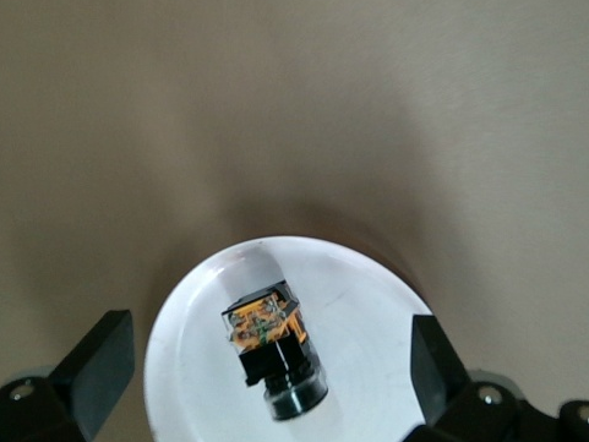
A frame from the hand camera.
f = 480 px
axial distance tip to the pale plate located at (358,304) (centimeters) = 10
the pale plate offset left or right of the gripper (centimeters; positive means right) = 4
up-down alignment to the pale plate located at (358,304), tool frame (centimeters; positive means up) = -4
